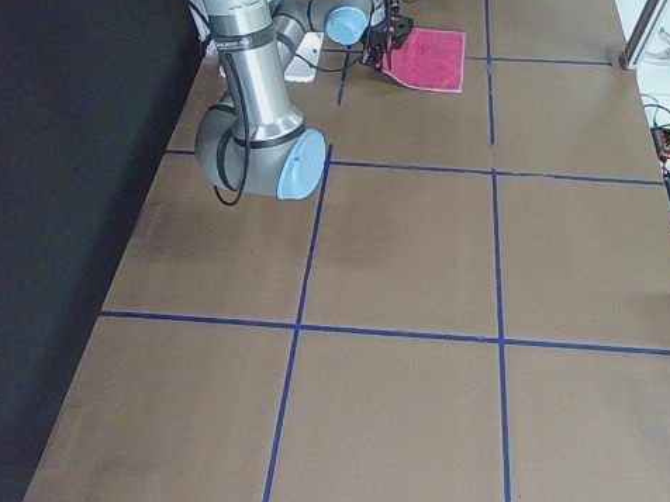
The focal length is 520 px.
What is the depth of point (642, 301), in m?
1.054
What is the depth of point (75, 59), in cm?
101.5
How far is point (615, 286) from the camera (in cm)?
107.1
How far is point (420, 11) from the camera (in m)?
1.585
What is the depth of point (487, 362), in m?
0.985
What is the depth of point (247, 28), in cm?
72.2
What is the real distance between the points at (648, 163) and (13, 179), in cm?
131.2
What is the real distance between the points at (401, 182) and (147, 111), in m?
0.702
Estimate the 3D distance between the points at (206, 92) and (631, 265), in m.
1.124
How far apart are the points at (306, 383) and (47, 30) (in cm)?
78.8
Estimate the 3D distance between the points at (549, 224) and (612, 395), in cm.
36.7
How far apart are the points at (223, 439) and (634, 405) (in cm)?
73.2
